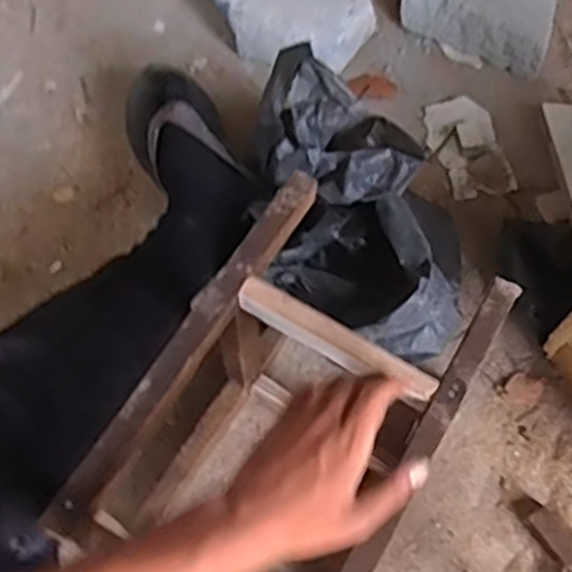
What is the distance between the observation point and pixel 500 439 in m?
0.801

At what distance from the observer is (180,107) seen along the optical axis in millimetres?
878

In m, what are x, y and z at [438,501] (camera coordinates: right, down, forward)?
(0.157, 0.221, 0.765)

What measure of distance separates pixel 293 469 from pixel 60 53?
769mm

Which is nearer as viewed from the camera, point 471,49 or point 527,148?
point 527,148

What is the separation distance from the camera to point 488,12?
1028mm

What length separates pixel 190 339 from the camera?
579 millimetres

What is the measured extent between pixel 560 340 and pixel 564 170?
0.870ft

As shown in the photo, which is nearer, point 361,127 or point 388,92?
point 361,127

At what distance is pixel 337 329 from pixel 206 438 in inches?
9.69

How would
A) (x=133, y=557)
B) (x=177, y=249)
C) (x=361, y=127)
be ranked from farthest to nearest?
(x=361, y=127)
(x=177, y=249)
(x=133, y=557)

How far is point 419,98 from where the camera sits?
104.0 centimetres

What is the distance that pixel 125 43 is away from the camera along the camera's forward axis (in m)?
1.070

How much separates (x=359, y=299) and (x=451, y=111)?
0.343m

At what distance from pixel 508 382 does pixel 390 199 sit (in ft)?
0.788

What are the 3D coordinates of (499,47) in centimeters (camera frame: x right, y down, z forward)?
(28.7, -31.6, 103.5)

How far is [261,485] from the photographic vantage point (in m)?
0.485

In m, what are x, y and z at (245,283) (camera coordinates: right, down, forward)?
(-0.030, 0.000, 0.605)

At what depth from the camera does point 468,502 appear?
2.517 feet

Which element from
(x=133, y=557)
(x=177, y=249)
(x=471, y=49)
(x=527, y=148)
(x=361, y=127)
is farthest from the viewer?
(x=471, y=49)

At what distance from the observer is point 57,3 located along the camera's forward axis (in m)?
1.102

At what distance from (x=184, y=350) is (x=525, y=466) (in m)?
0.416

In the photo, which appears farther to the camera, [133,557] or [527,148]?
[527,148]
